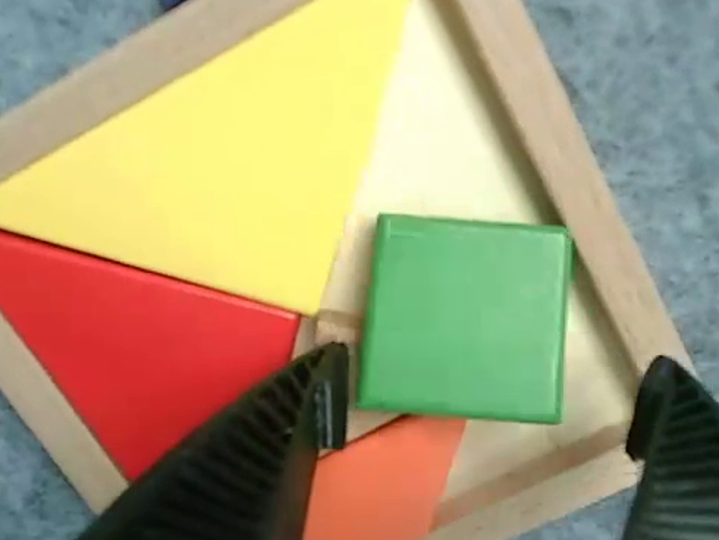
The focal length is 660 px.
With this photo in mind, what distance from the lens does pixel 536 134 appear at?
0.119 meters

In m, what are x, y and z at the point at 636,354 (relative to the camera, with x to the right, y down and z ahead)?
(0.054, 0.016, 0.128)

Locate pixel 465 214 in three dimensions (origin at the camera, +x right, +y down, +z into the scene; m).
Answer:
(0.021, -0.011, 0.127)

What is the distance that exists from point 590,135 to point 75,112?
0.097 metres

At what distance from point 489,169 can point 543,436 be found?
0.192 feet

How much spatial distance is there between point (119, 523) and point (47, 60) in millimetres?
87

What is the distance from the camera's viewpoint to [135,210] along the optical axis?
0.129m

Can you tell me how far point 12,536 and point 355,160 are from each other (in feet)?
0.381

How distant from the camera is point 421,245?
0.396ft

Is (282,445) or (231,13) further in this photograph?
(231,13)

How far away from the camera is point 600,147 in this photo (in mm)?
123

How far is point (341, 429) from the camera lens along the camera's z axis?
123mm

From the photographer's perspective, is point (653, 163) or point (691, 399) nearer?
point (691, 399)

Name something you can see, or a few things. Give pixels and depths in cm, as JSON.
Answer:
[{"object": "square wooden tray", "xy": [496, 21], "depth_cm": 11.5}, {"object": "green square", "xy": [465, 314], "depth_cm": 12.1}, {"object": "big red triangle", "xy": [131, 333], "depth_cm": 13.3}, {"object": "big yellow triangle", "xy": [225, 172], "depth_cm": 12.6}]

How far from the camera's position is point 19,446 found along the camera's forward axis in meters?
0.150

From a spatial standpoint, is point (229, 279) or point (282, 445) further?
point (229, 279)

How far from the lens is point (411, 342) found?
0.402ft

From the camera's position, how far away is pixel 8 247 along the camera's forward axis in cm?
13.0
